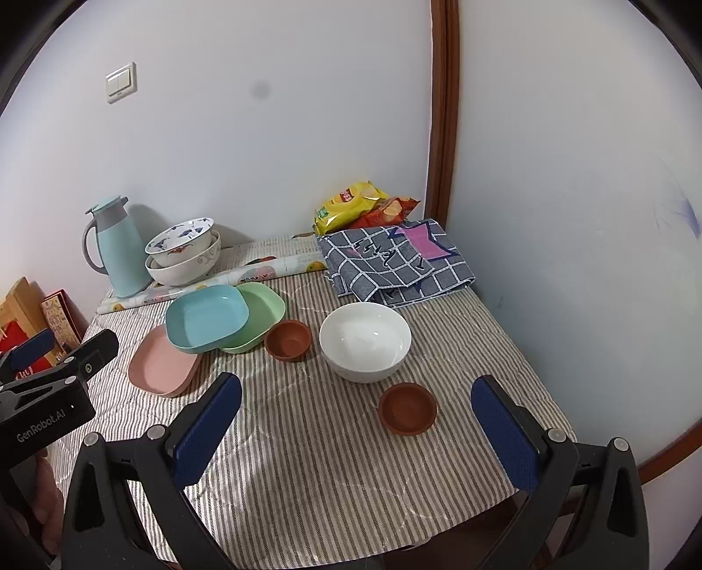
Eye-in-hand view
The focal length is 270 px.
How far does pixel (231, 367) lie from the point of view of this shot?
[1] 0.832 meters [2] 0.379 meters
2
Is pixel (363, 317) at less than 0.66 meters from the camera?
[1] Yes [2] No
1
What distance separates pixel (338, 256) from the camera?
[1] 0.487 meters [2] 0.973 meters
1
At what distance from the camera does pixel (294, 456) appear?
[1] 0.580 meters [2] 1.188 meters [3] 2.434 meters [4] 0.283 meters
4
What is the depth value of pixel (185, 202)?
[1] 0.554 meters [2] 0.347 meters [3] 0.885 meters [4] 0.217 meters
1
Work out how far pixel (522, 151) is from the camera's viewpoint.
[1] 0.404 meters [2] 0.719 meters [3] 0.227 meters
1
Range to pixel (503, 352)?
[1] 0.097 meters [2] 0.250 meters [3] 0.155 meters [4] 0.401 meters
4
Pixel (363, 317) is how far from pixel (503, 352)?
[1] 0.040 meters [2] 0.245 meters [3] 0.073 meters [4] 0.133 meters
2
